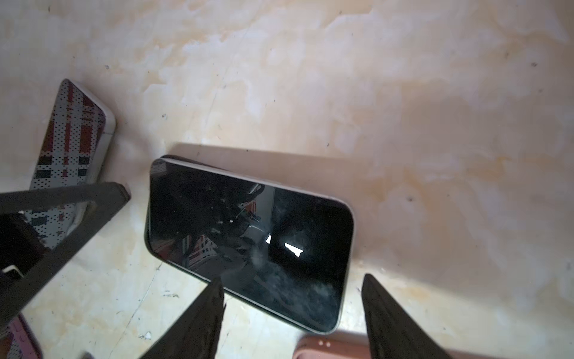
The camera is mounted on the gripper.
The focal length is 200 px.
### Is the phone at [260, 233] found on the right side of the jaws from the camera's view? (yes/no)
No.

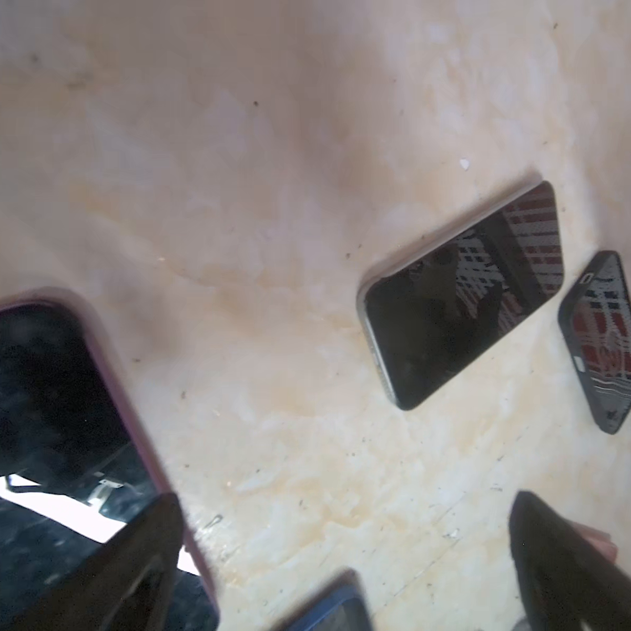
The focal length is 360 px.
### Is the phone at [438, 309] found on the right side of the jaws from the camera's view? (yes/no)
Yes.

